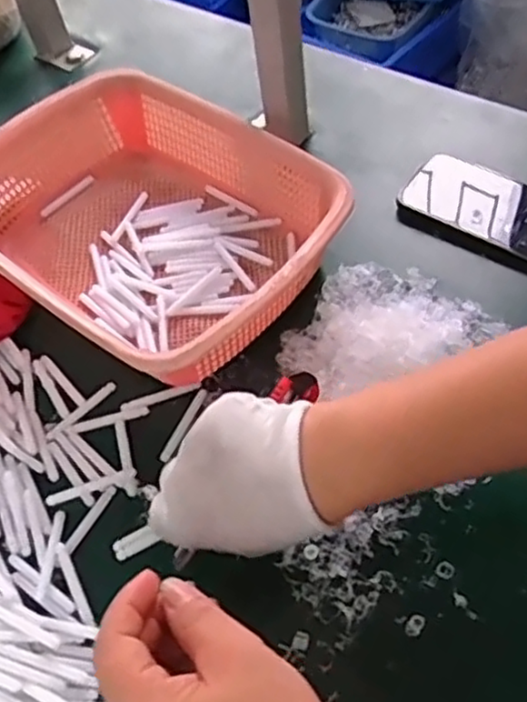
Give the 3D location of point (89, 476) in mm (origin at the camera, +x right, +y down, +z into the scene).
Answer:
(-117, 85, 480)

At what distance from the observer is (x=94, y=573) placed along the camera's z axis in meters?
0.44

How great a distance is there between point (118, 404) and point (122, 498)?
74 mm

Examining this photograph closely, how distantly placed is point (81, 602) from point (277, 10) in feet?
1.45

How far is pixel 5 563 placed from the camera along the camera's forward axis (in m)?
0.45

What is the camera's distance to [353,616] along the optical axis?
1.329ft

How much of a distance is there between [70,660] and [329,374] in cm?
23.1

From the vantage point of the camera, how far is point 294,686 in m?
0.31

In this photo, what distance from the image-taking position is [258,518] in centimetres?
36.9

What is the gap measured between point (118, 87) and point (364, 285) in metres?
0.28

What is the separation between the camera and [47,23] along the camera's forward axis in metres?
0.74

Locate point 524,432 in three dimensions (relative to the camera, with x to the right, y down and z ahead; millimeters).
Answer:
(140, 44, 361)

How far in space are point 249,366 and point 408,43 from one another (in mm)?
1159

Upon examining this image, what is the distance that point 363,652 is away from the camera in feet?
1.29

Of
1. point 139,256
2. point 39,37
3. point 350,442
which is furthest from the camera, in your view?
point 39,37

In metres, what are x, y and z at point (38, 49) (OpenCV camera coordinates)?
(-0.244, -0.328, 0.766)

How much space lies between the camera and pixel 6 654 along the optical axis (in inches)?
16.19

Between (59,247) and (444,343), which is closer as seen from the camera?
(444,343)

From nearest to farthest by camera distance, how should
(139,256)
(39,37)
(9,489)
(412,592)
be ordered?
(412,592) < (9,489) < (139,256) < (39,37)

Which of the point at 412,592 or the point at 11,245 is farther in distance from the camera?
the point at 11,245

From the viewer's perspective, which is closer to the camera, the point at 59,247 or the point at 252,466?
the point at 252,466

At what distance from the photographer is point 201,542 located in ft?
1.25

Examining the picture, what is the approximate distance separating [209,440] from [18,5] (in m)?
0.57
